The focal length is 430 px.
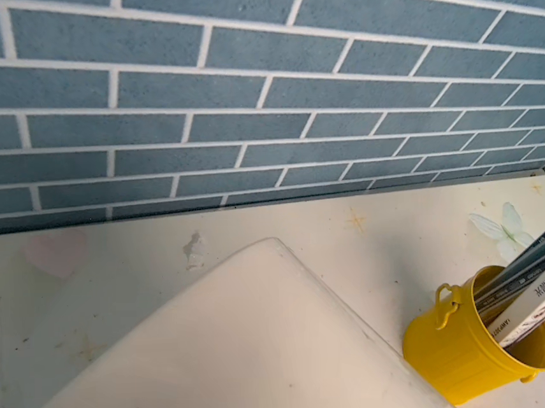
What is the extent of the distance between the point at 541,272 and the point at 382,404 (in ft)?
0.894

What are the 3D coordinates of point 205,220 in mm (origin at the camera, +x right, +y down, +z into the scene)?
(-72, 17, 466)

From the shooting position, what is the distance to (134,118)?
0.355 m

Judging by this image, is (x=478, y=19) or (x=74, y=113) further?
(x=478, y=19)

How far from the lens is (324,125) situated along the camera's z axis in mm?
447

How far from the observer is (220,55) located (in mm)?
332

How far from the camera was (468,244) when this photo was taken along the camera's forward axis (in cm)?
57.5

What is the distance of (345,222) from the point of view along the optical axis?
1.728 feet

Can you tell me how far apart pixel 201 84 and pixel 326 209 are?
0.785 ft

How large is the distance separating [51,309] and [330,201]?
1.054ft

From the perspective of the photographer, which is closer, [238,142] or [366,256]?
[238,142]

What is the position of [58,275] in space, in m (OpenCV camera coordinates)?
(-0.189, 0.060, 0.389)

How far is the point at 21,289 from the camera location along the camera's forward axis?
1.227ft

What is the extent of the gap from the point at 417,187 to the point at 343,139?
21.8cm

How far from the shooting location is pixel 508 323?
367 mm

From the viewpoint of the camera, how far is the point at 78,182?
39.6cm

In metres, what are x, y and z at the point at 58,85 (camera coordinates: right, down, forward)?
(-0.151, -0.079, 0.308)

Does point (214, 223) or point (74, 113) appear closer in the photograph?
point (74, 113)

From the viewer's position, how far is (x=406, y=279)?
1.671ft

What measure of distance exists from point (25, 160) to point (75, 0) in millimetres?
147

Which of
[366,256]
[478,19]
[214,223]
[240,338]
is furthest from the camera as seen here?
[366,256]

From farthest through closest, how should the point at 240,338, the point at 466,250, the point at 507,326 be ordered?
1. the point at 466,250
2. the point at 507,326
3. the point at 240,338

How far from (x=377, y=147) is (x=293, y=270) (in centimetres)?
36.2
